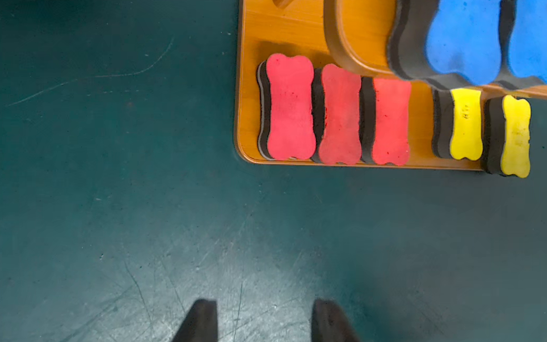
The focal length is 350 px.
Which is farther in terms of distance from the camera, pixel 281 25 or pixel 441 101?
pixel 441 101

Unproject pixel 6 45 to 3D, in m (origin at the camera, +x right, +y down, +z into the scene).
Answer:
(-0.164, -0.073, 0.205)

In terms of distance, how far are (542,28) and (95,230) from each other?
25.8cm

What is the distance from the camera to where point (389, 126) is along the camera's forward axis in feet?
0.900

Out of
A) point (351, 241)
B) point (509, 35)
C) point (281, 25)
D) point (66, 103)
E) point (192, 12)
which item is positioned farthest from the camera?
point (351, 241)

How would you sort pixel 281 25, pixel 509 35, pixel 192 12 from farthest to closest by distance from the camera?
1. pixel 281 25
2. pixel 192 12
3. pixel 509 35

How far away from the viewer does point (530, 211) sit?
385 mm

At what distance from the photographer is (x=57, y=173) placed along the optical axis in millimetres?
221

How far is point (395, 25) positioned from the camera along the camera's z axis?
0.138 metres

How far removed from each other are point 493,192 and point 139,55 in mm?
349

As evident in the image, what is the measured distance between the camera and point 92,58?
0.732ft

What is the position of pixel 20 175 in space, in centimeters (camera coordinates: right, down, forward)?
(-15.4, 0.1, 21.4)

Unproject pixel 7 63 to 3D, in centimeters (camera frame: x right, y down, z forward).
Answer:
(-16.3, -6.2, 20.6)

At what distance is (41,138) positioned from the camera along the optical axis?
0.216 metres

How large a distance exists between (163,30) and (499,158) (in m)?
0.305

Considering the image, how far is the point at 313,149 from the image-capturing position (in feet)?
0.832

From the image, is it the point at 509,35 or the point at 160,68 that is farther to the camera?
the point at 160,68

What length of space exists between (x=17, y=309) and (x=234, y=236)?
0.136m

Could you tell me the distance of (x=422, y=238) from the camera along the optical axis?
0.332 metres

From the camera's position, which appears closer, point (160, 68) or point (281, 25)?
point (160, 68)

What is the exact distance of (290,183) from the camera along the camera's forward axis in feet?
0.921

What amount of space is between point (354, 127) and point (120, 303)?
0.196 metres

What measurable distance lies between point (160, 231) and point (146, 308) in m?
0.047
